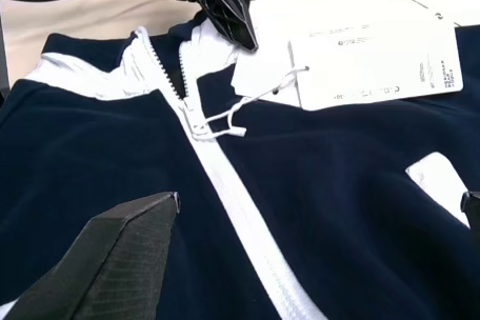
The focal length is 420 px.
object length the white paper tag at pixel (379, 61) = 4.0 inches
